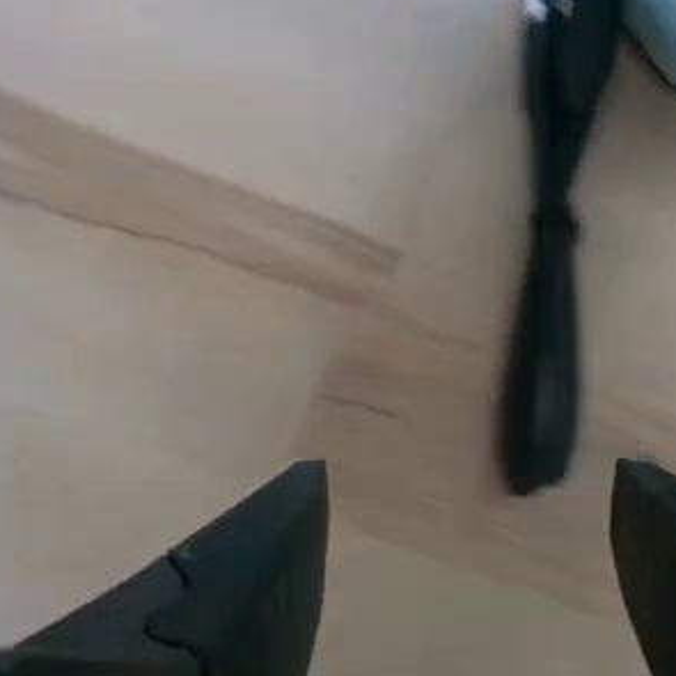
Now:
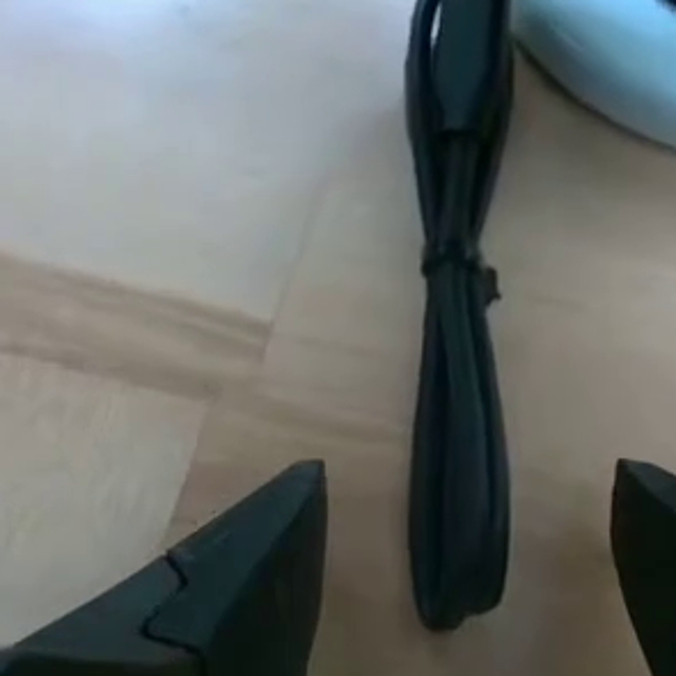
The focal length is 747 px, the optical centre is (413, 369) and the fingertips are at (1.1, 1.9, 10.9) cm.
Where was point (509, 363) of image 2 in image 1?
[587, 299]
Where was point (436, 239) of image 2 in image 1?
[547, 202]
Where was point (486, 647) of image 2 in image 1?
[555, 508]
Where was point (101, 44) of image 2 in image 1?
out of view
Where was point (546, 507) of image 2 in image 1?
[603, 414]
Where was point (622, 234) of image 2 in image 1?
out of view
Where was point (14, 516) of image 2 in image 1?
[206, 382]
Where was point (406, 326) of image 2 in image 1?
[505, 261]
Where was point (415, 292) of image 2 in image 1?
[516, 234]
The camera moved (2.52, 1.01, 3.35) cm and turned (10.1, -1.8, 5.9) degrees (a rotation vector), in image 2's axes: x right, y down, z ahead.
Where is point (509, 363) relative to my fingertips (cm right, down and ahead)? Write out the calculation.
In image 1: (587, 299)
Lens distortion: small
With the camera's turn undone = (587, 299) rotated by (-10.1, 1.8, -5.9) degrees = (610, 412)
Shift in x = 610 - 509 = 101 px
Pixels from centre = 610 - 413 = 197 px
Depth = (focal length · move right - pixels from centre · move ahead) / shift = (747 · 2.52 - 197 · 3.35) / 101 = (1882.44 - 659.95) / 101 = 1222.49 / 101 = 12.1 cm
Right of the camera = (x - centre x) · depth / focal length = (509 - 413) · 12.1 / 747 = 1.6 cm
Down from the camera = (y - centre y) · depth / focal length = (363 - 369) · 12.1 / 747 = -0.1 cm
From the fingertips = (right, down, depth) - fingertips = (1.6, -0.1, 12.1) - (1.1, 1.9, 10.9) = (0.5, -2.0, 1.2) cm
Between the fingers? no
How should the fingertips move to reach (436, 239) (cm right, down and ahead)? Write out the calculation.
In image 1: (547, 202)
Lens distortion: small
With the camera's turn undone = (547, 202) rotated by (-10.1, 1.8, -5.9) degrees = (557, 322)
Shift in x = 557 - 436 = 121 px
Pixels from centre = 557 - 413 = 144 px
Depth = (focal length · move right - pixels from centre · move ahead) / shift = (747 · 2.52 - 144 · 3.35) / 121 = (1882.44 - 482.4) / 121 = 1400.04 / 121 = 11.6 cm
Right of the camera = (x - centre x) · depth / focal length = (436 - 413) · 11.6 / 747 = 0.4 cm
Down from the camera = (y - centre y) · depth / focal length = (239 - 369) · 11.6 / 747 = -2.0 cm
From the fingertips = (right, down, depth) - fingertips = (0.4, -2.0, 11.6) - (1.1, 1.9, 10.9) = (-0.7, -3.9, 0.7) cm
Between the fingers? no
